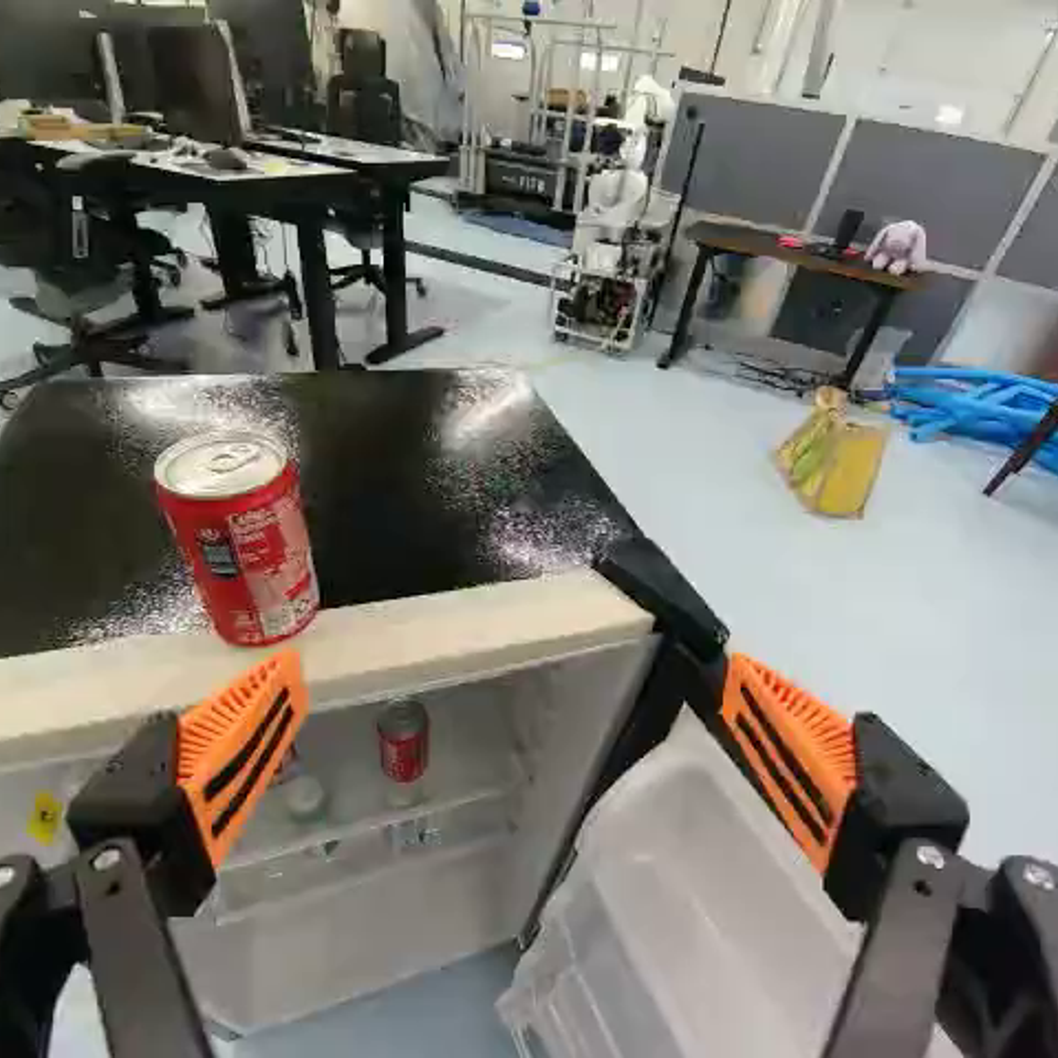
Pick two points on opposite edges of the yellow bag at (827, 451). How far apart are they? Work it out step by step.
Real size ≈ 37.1 cm
Edge pixels: (796, 430), (874, 484)
Apparent size = sqrt((874 - 796)^2 + (484 - 430)^2) = 95 px
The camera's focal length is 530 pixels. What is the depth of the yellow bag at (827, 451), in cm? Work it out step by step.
Depth = focal length * real size / apparent size = 530 * 37.1 / 95 = 207.0 cm
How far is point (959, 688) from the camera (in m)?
1.373
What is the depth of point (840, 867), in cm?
11.7
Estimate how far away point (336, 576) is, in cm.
34.6
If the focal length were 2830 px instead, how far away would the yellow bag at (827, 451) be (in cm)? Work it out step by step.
Depth = focal length * real size / apparent size = 2830 * 37.1 / 95 = 1105.2 cm
